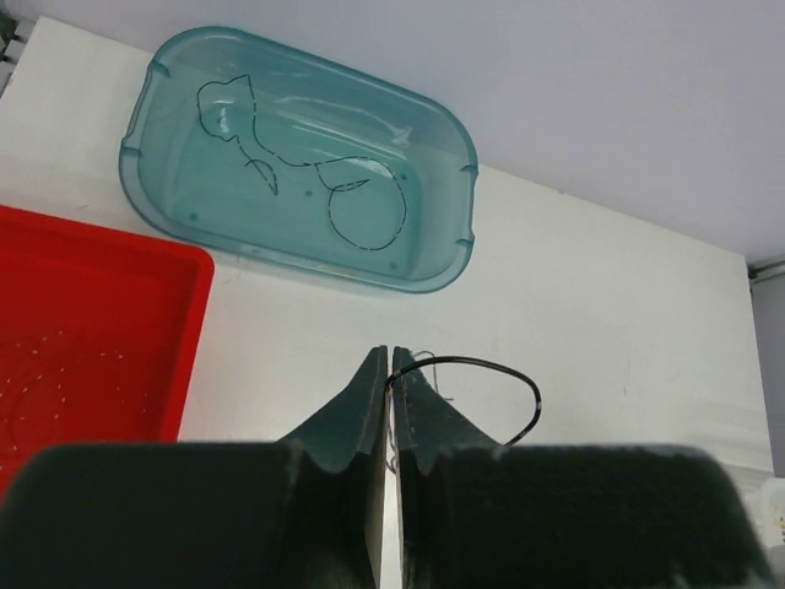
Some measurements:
Prompt: Estimate the camera's range to the red tray. Answer in centimetres. Just the number.
Response: 47

Prompt: The teal bin — how long is it in centimetres? Just the number.
Response: 37

Prompt: Report the depth value at the teal bin. Answer in centimetres. Just the number.
Response: 58

